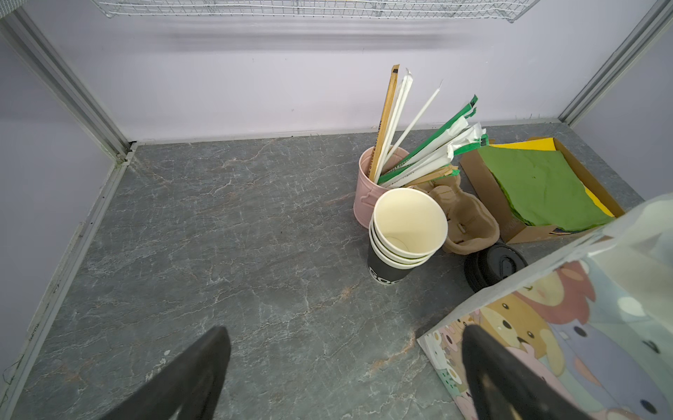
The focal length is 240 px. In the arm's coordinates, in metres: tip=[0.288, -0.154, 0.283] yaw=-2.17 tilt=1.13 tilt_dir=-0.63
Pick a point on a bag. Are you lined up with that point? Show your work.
Bag: at (564, 327)
Going straight down, the gripper lands at: (325, 384)
Gap right in the picture ≈ 0.138 m
Gap up in the picture ≈ 0.014 m
Picture right, in the arm's axes = (cos(yaw), sin(yaw)) = (cos(-2.17), sin(-2.17)) = (-0.564, -0.826)
Picture up, in the arm's axes = (-sin(yaw), cos(yaw)) = (0.826, -0.564)
Move = gap right × picture right + gap up × picture up = 0.138 × (-0.564, -0.826) + 0.014 × (0.826, -0.564) = (-0.066, -0.122) m
New position = tip + move = (0.288, -0.154) + (-0.066, -0.122) = (0.222, -0.276) m
Length of the move = √((-0.066)² + (-0.122)²) = 0.139 m
Lined up (within 0.02 m)? 0.139 ≥ 0.02, so no
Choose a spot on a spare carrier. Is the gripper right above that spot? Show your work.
Spare carrier: at (466, 218)
Going straight down, the gripper lands at: (325, 384)
Gap right in the picture ≈ 0.248 m
Gap up in the picture ≈ 0.229 m
Picture right, in the arm's axes = (cos(yaw), sin(yaw)) = (cos(-2.17), sin(-2.17)) = (-0.564, -0.826)
Picture up, in the arm's axes = (-sin(yaw), cos(yaw)) = (0.826, -0.564)
Move = gap right × picture right + gap up × picture up = 0.248 × (-0.564, -0.826) + 0.229 × (0.826, -0.564) = (0.049, -0.334) m
New position = tip + move = (0.288, -0.154) + (0.049, -0.334) = (0.337, -0.488) m
Length of the move = √(0.049² + (-0.334)²) = 0.338 m
Lined up (within 0.02 m)? 0.338 ≥ 0.02, so no
